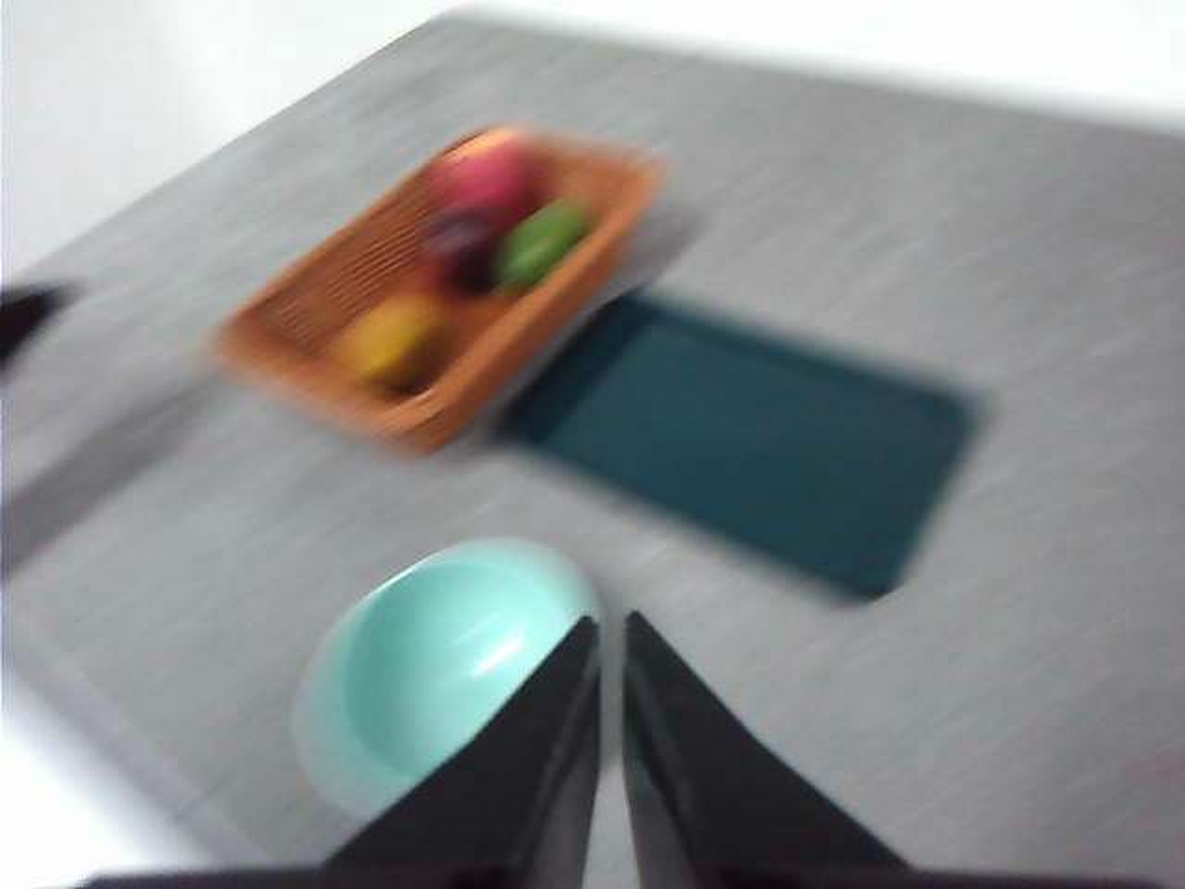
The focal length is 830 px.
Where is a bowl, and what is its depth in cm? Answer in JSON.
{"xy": [421, 662], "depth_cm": 42.3}
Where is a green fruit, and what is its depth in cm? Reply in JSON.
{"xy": [548, 232], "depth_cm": 58.7}
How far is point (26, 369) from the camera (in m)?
0.648
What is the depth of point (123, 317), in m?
0.679
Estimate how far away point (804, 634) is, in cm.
42.4
